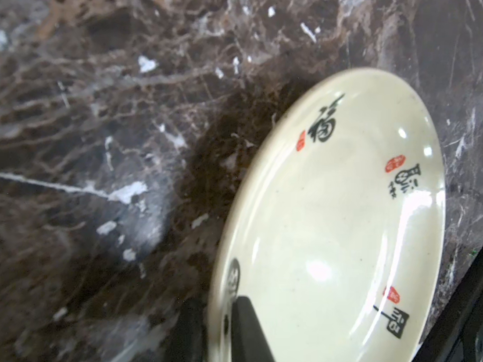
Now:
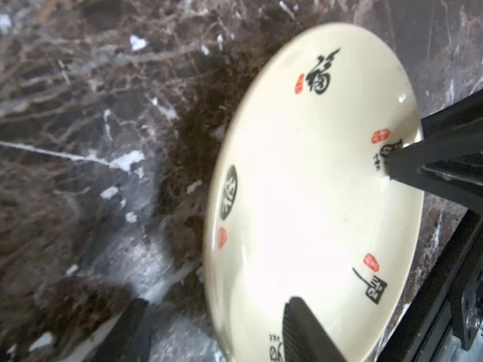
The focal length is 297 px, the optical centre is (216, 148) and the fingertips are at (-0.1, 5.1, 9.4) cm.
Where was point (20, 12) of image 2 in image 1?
[18, 28]
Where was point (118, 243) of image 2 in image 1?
[113, 283]
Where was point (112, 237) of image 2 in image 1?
[107, 276]
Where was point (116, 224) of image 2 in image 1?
[112, 262]
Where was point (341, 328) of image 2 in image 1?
out of view
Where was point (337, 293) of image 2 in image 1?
[355, 332]
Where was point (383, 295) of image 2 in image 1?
[405, 328]
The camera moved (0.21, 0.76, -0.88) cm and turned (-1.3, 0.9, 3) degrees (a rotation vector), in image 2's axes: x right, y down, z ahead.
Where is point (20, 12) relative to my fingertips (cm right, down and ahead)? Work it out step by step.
Match in image 1: (18, 28)
Lens distortion: small, but non-square pixels can throw off triangulation
Depth ≈ 7.4 cm
Right of the camera ≈ -4.9 cm
Down from the camera ≈ -3.2 cm
From the fingertips = (right, down, depth) - fingertips = (-4.9, -3.2, 7.4) - (-0.1, 5.1, 9.4) = (-4.8, -8.3, -2.0) cm
Between the fingers? no
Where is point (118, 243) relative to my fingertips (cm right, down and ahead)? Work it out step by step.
Match in image 1: (113, 283)
Lens distortion: small
Without the rotation = (113, 283) rotated by (1.3, -0.9, -3) degrees = (116, 281)
Parallax in y = 281 - 243 = 38 px
Pixels from centre = 281 - 148 = 133 px
Depth = (focal length · move down - pixels from centre · move ahead) / parallax = (297 · 0.76 - 133 · (-0.88)) / 38 = (225.72 - (-117.04)) / 38 = 342.76 / 38 = 9.0 cm
Right of the camera ≈ -3.0 cm
Down from the camera ≈ 2.7 cm
From the fingertips = (right, down, depth) - fingertips = (-3.0, 2.7, 9.0) - (-0.1, 5.1, 9.4) = (-2.9, -2.4, -0.4) cm
Between the fingers? no
